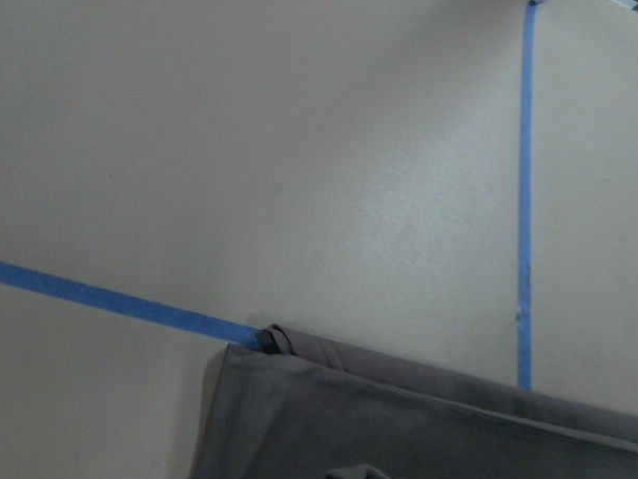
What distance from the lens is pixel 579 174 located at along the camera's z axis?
1.229 ft

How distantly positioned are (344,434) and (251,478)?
52 millimetres

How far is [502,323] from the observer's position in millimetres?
308

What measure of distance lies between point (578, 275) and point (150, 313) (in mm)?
283

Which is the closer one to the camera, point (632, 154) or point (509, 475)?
point (509, 475)

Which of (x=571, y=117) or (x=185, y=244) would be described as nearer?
(x=185, y=244)

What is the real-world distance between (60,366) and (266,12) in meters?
0.259

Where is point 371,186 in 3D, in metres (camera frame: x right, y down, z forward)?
(0.034, -0.034, 0.315)

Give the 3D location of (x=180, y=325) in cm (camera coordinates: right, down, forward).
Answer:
(-7.1, 4.4, 25.2)

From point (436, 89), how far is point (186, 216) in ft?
0.683

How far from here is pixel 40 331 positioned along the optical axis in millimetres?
234

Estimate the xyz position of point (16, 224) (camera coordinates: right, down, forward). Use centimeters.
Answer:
(-15.3, -0.8, 24.8)

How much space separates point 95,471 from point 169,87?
21.3 centimetres

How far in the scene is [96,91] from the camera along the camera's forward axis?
0.285 metres

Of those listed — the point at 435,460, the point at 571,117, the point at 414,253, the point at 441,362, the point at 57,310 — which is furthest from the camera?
the point at 571,117

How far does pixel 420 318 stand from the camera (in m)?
0.292

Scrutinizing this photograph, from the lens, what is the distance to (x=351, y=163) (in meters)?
0.316

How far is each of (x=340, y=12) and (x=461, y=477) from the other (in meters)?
0.319

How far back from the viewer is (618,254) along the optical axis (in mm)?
358

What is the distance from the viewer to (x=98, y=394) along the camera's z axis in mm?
231

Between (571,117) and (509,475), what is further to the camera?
(571,117)

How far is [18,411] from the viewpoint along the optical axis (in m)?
0.220

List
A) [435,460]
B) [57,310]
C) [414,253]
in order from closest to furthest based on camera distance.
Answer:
[57,310] → [435,460] → [414,253]
